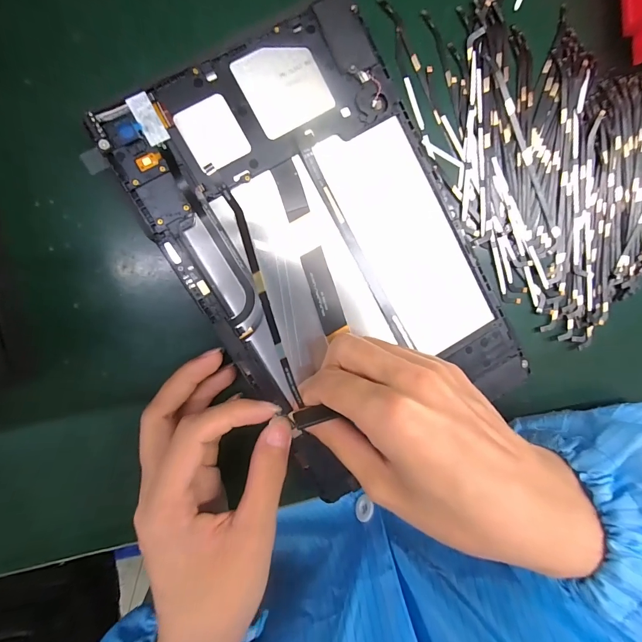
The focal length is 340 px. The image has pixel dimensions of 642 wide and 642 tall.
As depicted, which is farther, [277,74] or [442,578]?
[442,578]

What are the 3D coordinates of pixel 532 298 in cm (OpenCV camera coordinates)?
(14.5, -1.6, 23.0)

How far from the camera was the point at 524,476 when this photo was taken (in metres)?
0.142

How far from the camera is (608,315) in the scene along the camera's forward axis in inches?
9.30

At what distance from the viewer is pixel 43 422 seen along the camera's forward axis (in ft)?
0.631

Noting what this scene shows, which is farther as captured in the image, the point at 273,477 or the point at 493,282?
the point at 493,282

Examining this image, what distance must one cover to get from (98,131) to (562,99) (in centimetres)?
27.8

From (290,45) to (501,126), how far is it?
0.141 metres

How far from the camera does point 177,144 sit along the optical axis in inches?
6.46

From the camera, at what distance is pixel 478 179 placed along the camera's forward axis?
21.4 centimetres

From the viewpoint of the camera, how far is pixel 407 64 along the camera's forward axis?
200 mm

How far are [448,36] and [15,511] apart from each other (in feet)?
1.291

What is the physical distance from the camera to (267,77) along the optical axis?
167mm

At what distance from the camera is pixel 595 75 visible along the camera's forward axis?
22.1cm

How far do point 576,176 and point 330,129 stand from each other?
17.7 centimetres

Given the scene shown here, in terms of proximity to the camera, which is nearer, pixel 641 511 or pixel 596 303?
pixel 641 511

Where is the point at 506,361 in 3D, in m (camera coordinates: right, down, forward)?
(0.112, 0.024, 0.204)

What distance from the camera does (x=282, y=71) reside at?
0.550 feet

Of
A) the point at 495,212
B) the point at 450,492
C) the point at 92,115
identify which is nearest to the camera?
the point at 450,492

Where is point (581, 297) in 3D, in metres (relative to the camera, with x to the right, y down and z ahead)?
(0.183, -0.017, 0.235)

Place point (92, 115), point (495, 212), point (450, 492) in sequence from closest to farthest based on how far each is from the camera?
1. point (450, 492)
2. point (92, 115)
3. point (495, 212)

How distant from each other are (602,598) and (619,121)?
0.277 metres

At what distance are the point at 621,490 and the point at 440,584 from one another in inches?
5.06
